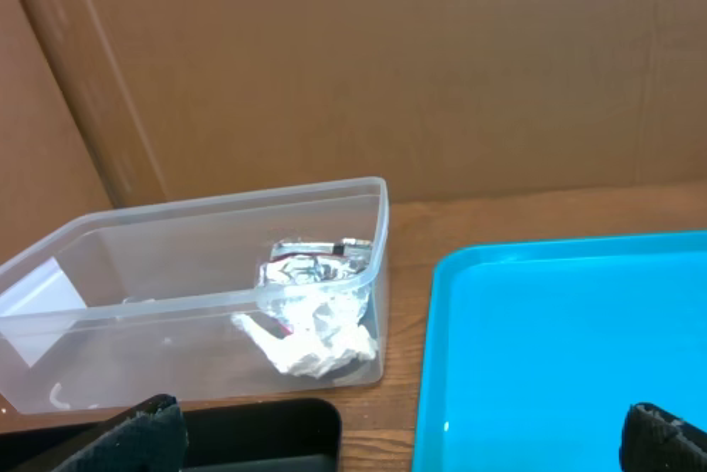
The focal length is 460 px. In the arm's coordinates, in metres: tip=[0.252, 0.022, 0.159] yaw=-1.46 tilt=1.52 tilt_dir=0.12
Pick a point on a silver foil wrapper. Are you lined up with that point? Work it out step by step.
Silver foil wrapper: pixel (328, 341)
Spot straight below the gripper: below the picture
Offset right in the picture ≈ -0.065 m
Offset up in the picture ≈ 0.175 m
Picture right, in the arm's axes = (cos(yaw), sin(yaw)) = (cos(-1.46), sin(-1.46)) = (0.111, -0.994)
Picture up, in the arm's axes = (-sin(yaw), cos(yaw)) = (0.994, 0.111)
Move = offset right × picture right + offset up × picture up = -0.065 × (0.111, -0.994) + 0.175 × (0.994, 0.111) = (0.167, 0.084) m
Target = tip + move = (0.252, 0.022) + (0.167, 0.084) = (0.419, 0.106) m
Length of the move = √(0.167² + 0.084²) = 0.187 m
Lined up (within 0.02 m)? 0.187 ≥ 0.02, so no
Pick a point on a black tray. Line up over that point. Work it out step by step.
Black tray: pixel (259, 440)
Spot straight below the gripper: below the picture
Offset right in the picture ≈ -0.108 m
Offset up in the picture ≈ 0.126 m
Picture right, in the arm's axes = (cos(yaw), sin(yaw)) = (cos(-1.46), sin(-1.46)) = (0.111, -0.994)
Picture up, in the arm's axes = (-sin(yaw), cos(yaw)) = (0.994, 0.111)
Move = offset right × picture right + offset up × picture up = -0.108 × (0.111, -0.994) + 0.126 × (0.994, 0.111) = (0.113, 0.121) m
Target = tip + move = (0.252, 0.022) + (0.113, 0.121) = (0.365, 0.143) m
Length of the move = √(0.113² + 0.121²) = 0.166 m
Lined up before moving (within 0.02 m)? 0.166 ≥ 0.02, so no
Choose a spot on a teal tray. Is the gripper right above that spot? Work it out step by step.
Teal tray: pixel (689, 322)
Spot straight below the gripper: below the picture
Offset right in the picture ≈ 0.198 m
Offset up in the picture ≈ 0.211 m
Picture right, in the arm's axes = (cos(yaw), sin(yaw)) = (cos(-1.46), sin(-1.46)) = (0.111, -0.994)
Picture up, in the arm's axes = (-sin(yaw), cos(yaw)) = (0.994, 0.111)
Move = offset right × picture right + offset up × picture up = 0.198 × (0.111, -0.994) + 0.211 × (0.994, 0.111) = (0.232, -0.173) m
Target = tip + move = (0.252, 0.022) + (0.232, -0.173) = (0.484, -0.151) m
Length of the move = √(0.232² + (-0.173)²) = 0.289 m
Lined up (within 0.02 m)? 0.289 ≥ 0.02, so no
